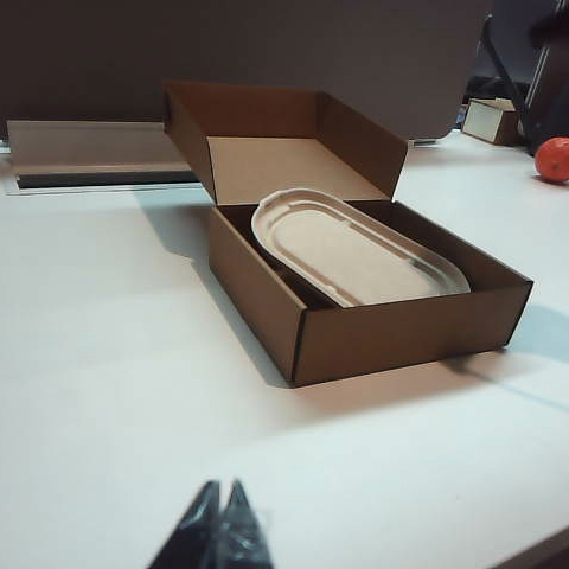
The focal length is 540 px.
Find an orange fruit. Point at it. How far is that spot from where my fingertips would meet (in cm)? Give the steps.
Where the fingertips would meet: pixel (224, 501), depth ~ 9.5 cm
Orange fruit: pixel (560, 157), depth ~ 91.7 cm
Forward = object depth - fingertip depth = 91.7 - 9.5 = 82.2 cm
Right of the fingertips ~ 48.9 cm
Down from the fingertips ~ -25.6 cm
Distance = sqrt(forward**2 + right**2 + down**2) = sqrt(82.2**2 + 48.9**2 + (-25.6)**2) = 99.0 cm
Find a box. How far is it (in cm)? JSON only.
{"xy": [251, 141], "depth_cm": 64.7}
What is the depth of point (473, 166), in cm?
97.4
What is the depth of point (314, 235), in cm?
48.4
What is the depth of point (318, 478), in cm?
30.7
